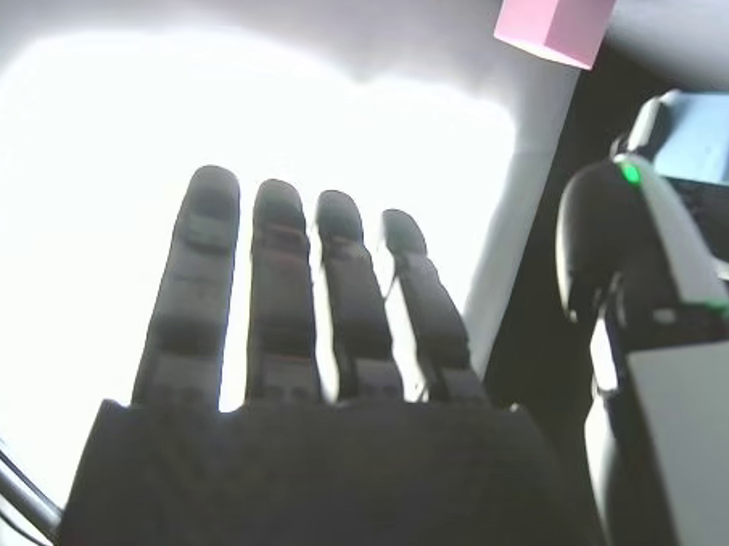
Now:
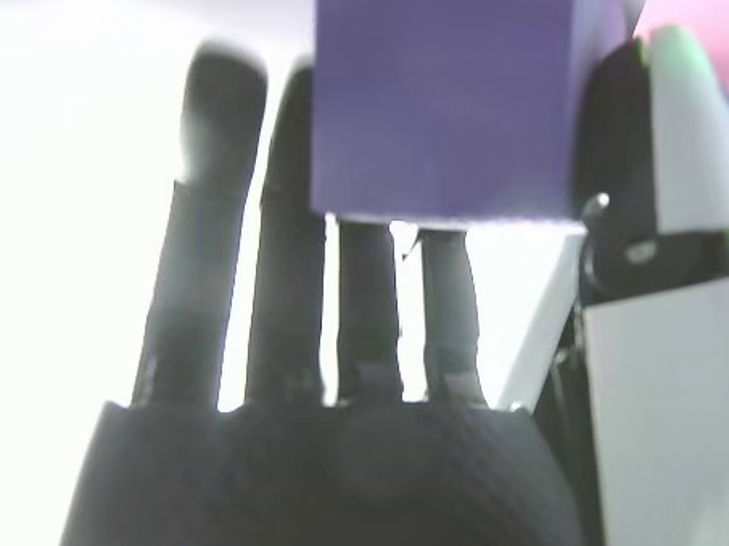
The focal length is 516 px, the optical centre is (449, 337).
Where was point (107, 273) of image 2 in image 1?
[173, 180]
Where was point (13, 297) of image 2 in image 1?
[118, 191]
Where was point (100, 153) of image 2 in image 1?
[170, 103]
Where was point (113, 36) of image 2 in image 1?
[177, 31]
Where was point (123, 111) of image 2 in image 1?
[183, 77]
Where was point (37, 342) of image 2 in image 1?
[131, 222]
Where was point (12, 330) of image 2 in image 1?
[116, 213]
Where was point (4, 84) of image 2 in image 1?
[117, 61]
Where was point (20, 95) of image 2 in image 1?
[126, 68]
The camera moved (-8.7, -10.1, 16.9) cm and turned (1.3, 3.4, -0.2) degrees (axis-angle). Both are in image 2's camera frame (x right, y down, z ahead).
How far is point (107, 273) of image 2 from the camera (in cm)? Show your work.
Match in image 1: (173, 180)
Lens distortion: too large to triangulate
Estimated depth ~ 29.7 cm
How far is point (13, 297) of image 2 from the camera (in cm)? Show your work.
Match in image 1: (118, 191)
Lens distortion: too large to triangulate
Estimated depth ~ 27.1 cm
